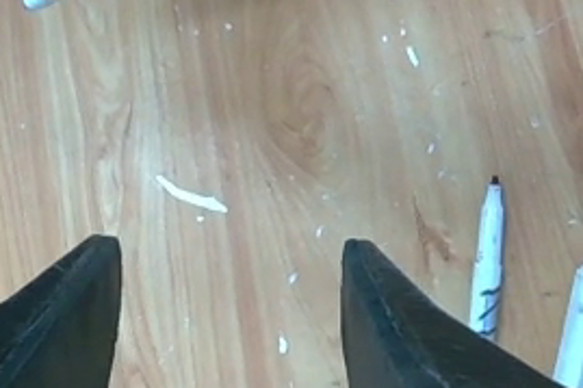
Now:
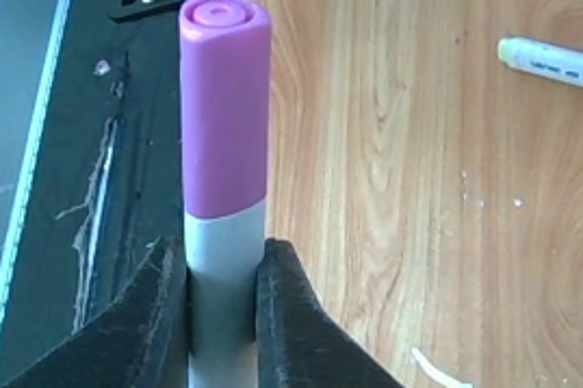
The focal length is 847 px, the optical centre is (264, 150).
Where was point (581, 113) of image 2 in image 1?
out of view
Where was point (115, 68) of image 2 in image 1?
out of view
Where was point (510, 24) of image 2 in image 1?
out of view
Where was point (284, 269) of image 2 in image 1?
on the gripper
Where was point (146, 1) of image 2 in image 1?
out of view
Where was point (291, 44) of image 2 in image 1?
out of view
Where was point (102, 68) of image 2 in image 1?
out of view
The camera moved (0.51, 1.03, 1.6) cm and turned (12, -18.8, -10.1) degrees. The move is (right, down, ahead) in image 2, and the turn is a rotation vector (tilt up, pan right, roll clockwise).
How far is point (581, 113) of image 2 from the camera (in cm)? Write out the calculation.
Same point in image 1: out of view, so can't triangulate
Depth ≈ 33.4 cm
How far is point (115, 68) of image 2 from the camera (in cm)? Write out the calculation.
Same point in image 1: out of view, so can't triangulate
Depth ≈ 47.5 cm
